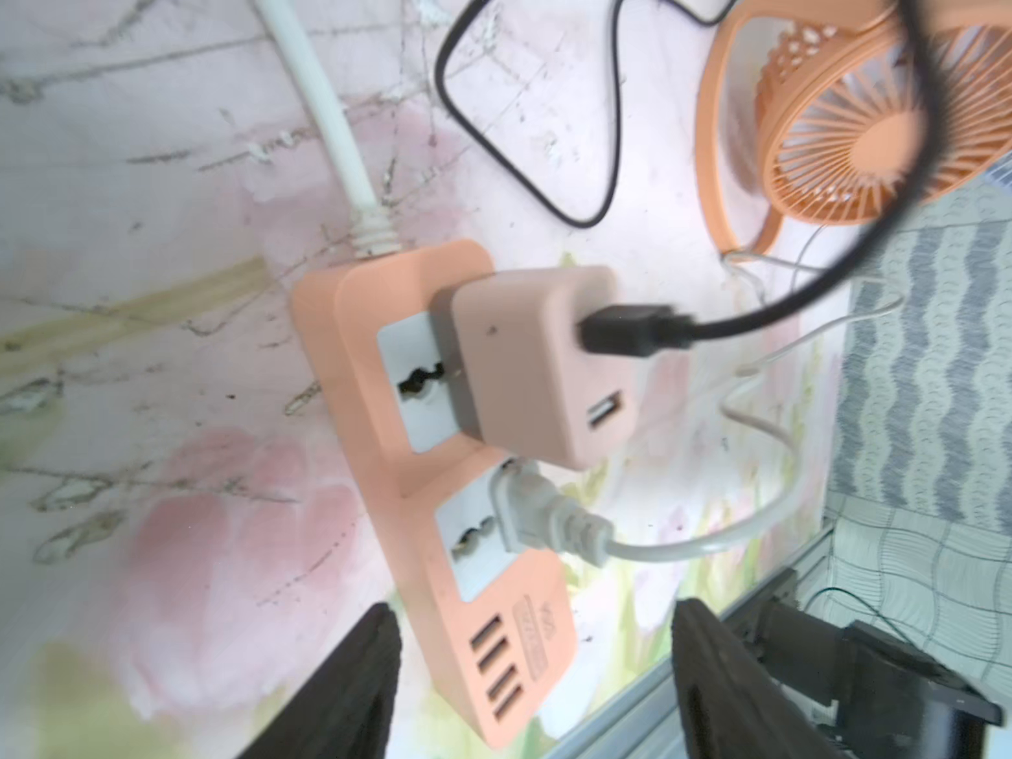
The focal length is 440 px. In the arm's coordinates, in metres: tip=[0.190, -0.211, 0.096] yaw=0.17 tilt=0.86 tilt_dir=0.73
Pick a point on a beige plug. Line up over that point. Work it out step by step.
Beige plug: pixel (551, 403)
Where the gripper would land: (432, 560)
Offset right in the picture: about 0.003 m
Offset up in the picture: about 0.046 m
Picture right, in the arm's axes = (cos(yaw), sin(yaw)) = (cos(0.17), sin(0.17)) = (0.986, 0.169)
Picture up, in the arm's axes = (-sin(yaw), cos(yaw)) = (-0.169, 0.986)
Move = offset right * picture right + offset up * picture up = 0.003 * (0.986, 0.169) + 0.046 * (-0.169, 0.986) = (-0.005, 0.046) m
Target = tip + move = (0.190, -0.211) + (-0.005, 0.046) = (0.185, -0.165) m
Length of the move = sqrt((-0.005)^2 + 0.046^2) = 0.046 m
Lined up before moving (within 0.02 m)? 0.046 >= 0.02, so no
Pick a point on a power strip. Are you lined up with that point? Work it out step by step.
Power strip: pixel (486, 600)
Where the gripper would land: (432, 560)
Offset right in the picture: about 0.020 m
Offset up in the picture: about -0.019 m
Picture right, in the arm's axes = (cos(yaw), sin(yaw)) = (cos(0.17), sin(0.17)) = (0.986, 0.169)
Picture up, in the arm's axes = (-sin(yaw), cos(yaw)) = (-0.169, 0.986)
Move = offset right * picture right + offset up * picture up = 0.020 * (0.986, 0.169) + (-0.019) * (-0.169, 0.986) = (0.023, -0.015) m
Target = tip + move = (0.190, -0.211) + (0.023, -0.015) = (0.213, -0.226) m
Length of the move = sqrt(0.023^2 + (-0.015)^2) = 0.027 m
Lined up (within 0.02 m)? 0.027 >= 0.02, so no
